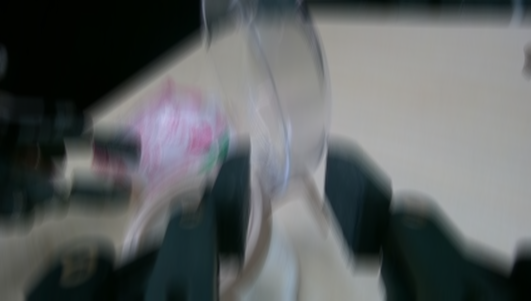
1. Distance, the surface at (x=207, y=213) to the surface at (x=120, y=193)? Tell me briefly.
It comes to 17.2cm.
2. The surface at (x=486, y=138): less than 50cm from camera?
yes
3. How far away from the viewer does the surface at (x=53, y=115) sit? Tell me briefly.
Estimated at 23.6cm.
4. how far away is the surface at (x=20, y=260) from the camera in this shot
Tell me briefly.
29.0cm, roughly.
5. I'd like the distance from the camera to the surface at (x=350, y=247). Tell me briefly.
I'd estimate 8.1cm.
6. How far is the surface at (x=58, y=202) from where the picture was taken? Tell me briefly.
19.5cm.
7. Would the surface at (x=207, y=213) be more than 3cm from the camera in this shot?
yes
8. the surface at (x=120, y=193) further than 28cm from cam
no
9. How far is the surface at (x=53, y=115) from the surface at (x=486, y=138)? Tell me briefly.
Around 37.2cm.
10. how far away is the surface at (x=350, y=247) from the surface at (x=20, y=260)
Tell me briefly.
roughly 36.6cm
